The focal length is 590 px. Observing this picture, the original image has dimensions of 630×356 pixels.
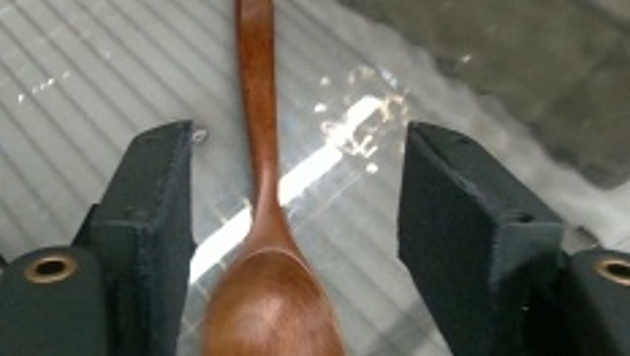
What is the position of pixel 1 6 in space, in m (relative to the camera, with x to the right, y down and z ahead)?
(-0.130, -0.071, 0.226)

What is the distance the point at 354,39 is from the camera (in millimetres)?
242

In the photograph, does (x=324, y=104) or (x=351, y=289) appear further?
(x=324, y=104)

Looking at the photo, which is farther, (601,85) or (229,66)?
(229,66)

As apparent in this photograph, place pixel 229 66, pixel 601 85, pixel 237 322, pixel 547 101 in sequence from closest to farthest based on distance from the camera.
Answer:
1. pixel 237 322
2. pixel 601 85
3. pixel 547 101
4. pixel 229 66

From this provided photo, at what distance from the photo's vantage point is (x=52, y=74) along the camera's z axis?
0.705 feet

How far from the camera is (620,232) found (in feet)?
0.711

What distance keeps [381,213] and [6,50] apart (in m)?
0.157

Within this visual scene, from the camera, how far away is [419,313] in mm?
193

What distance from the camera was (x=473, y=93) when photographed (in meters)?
0.228

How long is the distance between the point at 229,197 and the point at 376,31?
0.093 metres

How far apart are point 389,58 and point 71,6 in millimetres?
133

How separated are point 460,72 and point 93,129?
13.7 centimetres

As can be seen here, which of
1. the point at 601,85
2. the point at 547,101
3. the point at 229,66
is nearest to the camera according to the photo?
the point at 601,85

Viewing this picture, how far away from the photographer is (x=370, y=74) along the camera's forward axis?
235mm

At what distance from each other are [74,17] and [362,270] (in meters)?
0.152

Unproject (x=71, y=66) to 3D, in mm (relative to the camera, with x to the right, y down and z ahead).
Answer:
(-95, -43, 218)

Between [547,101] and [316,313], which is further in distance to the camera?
[547,101]

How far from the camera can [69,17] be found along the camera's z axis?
229 millimetres

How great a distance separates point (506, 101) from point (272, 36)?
0.091 m

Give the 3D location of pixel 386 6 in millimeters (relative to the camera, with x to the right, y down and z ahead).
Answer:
(27, -66, 228)

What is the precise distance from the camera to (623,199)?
223mm

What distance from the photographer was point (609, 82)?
0.601 feet
